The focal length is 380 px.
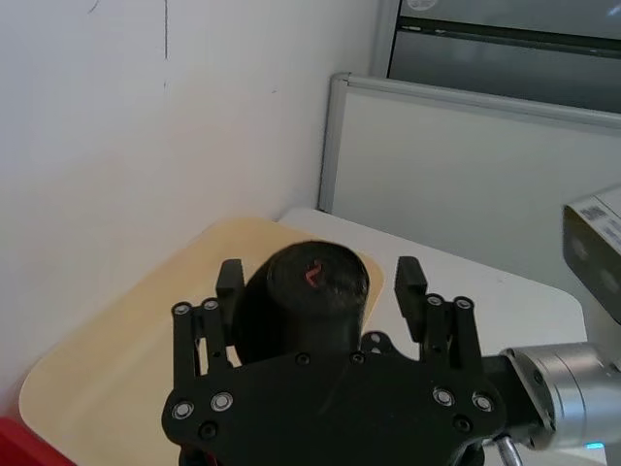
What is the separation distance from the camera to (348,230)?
692 mm

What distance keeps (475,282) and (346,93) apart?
425mm

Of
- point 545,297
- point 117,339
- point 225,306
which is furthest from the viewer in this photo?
point 545,297

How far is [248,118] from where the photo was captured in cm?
53.9

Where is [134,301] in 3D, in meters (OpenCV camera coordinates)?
(-0.199, 0.072, 0.429)

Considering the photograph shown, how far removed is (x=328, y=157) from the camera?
834 mm

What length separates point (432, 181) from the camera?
0.781 meters

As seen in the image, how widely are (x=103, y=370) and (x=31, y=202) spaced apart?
0.661 ft

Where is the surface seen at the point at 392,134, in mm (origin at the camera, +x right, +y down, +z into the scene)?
(161, -205, 760)

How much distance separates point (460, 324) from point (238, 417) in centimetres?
8.6

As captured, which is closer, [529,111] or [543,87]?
[529,111]

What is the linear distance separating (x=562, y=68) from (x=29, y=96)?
979mm

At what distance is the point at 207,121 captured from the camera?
460mm

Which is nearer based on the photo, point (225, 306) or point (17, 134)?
point (225, 306)

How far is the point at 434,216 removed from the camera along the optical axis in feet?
2.690

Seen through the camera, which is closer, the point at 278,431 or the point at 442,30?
the point at 278,431

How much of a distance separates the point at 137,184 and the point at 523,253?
745 millimetres

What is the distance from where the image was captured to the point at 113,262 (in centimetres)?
39.2

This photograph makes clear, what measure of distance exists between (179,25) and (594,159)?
69.5cm

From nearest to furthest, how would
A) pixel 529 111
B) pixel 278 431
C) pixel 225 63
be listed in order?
pixel 278 431, pixel 225 63, pixel 529 111

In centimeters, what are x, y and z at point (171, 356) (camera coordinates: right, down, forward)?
(-16.3, 13.9, 44.3)

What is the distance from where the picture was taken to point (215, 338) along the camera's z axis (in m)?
0.138

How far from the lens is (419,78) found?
938mm
